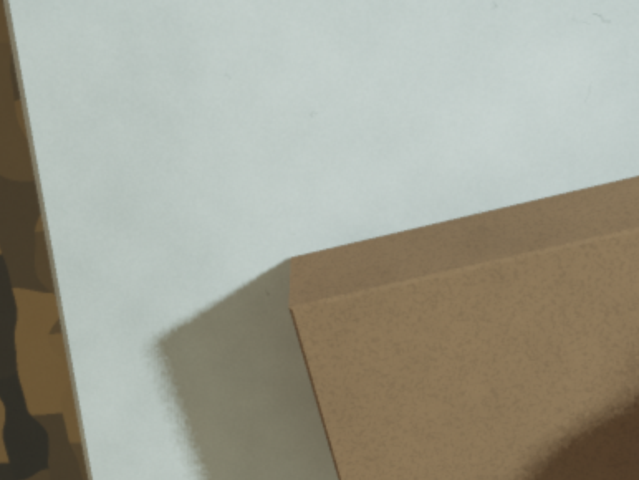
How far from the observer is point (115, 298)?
0.25 m

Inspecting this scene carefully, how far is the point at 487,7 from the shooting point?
22.5cm

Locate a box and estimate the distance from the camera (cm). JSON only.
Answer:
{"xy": [512, 361], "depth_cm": 22.2}

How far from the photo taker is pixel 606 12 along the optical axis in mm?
226

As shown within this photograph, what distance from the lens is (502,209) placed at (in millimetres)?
241

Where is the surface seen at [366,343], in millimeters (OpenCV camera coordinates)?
(11, 25, 220)

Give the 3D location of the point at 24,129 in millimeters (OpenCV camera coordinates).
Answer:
(-322, -120, 1017)

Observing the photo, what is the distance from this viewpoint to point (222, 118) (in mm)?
234

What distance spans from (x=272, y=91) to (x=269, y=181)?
0.02 m

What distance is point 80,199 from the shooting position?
241 mm

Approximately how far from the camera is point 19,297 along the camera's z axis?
108.8cm

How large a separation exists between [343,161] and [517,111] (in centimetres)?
4.5

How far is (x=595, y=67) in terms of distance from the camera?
0.23 metres
